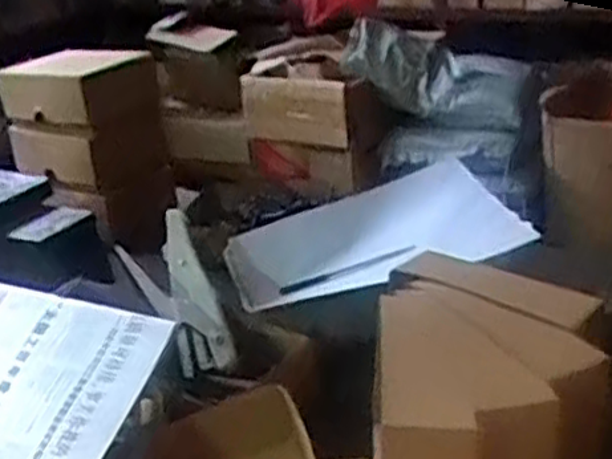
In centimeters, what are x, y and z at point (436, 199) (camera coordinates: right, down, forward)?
(12.3, -2.8, 77.0)

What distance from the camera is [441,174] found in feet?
2.577

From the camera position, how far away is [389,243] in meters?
0.803

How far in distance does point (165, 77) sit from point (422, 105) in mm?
687

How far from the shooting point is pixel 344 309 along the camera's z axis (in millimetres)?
705

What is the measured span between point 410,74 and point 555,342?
129.8 cm

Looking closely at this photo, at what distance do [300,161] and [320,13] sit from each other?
0.451 meters

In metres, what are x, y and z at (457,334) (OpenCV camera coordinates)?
(0.105, 0.073, 0.567)

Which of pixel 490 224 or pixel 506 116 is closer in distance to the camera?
pixel 490 224

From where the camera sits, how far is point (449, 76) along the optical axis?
168.7 centimetres

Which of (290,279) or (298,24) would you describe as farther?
(298,24)

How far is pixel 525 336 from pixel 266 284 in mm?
330

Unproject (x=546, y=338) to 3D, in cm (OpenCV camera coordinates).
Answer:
(16.3, 7.4, 55.2)

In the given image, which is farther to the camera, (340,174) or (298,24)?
(298,24)

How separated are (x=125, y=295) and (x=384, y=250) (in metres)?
0.252

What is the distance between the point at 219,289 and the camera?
742 mm

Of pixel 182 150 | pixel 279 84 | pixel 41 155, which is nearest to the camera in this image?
pixel 41 155

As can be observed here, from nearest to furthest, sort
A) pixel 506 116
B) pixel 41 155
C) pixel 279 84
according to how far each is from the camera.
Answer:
1. pixel 41 155
2. pixel 506 116
3. pixel 279 84

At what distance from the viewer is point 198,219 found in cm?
98.1

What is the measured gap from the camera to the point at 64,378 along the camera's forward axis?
595 millimetres

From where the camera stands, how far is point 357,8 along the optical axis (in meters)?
2.019

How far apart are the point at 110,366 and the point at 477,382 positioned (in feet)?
0.842

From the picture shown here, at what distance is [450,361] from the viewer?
1.816 ft
